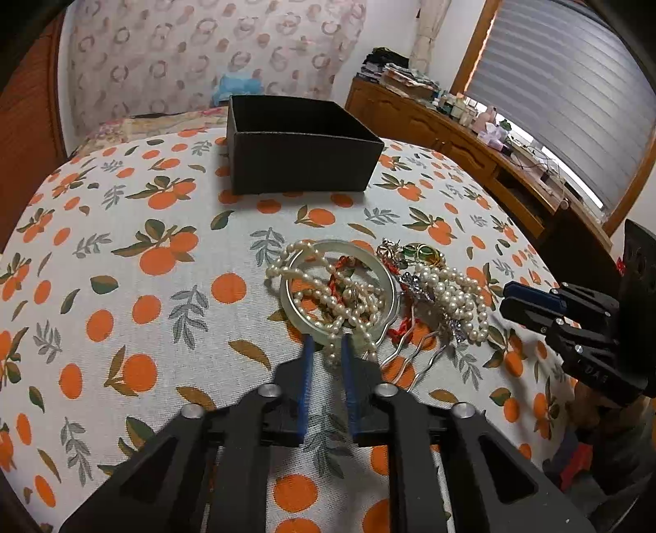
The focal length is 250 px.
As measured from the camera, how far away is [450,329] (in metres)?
0.158

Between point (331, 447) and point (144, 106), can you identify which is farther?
point (144, 106)

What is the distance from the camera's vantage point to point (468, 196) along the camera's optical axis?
12.78 inches

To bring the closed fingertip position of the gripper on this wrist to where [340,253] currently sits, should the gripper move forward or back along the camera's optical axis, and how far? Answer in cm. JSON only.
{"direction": "forward", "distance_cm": 4.7}

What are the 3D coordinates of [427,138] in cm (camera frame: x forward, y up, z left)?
(132.5, 88.7, -62.8)

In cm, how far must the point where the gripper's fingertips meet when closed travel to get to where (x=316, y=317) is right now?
2.0

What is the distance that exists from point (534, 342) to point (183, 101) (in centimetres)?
222.5

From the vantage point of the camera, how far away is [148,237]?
144 mm

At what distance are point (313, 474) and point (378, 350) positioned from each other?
78 mm

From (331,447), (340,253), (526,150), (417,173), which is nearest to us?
(331,447)

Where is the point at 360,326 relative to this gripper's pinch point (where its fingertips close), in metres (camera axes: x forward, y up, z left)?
(0.008, 0.008, -0.019)

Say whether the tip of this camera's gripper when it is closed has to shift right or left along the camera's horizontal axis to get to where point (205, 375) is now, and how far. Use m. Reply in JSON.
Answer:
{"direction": "left", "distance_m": 0.060}

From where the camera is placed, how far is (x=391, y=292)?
0.506 ft

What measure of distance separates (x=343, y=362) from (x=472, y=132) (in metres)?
1.754

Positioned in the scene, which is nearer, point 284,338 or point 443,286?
point 284,338

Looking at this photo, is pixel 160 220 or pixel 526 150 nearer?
pixel 160 220

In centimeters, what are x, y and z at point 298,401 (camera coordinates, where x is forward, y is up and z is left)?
(7.7, -4.1, 1.0)

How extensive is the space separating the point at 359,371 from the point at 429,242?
0.166 metres

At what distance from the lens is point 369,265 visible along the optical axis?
16.7 centimetres

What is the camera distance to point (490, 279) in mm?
214

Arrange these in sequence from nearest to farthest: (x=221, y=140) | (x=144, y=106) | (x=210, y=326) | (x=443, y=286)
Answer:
1. (x=210, y=326)
2. (x=443, y=286)
3. (x=221, y=140)
4. (x=144, y=106)

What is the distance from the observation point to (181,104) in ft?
4.350

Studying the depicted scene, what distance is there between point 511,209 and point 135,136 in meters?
1.828

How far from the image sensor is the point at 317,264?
167 mm

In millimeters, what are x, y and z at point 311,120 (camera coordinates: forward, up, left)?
(267, 196, 20)

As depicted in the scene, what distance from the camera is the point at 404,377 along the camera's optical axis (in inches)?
5.27
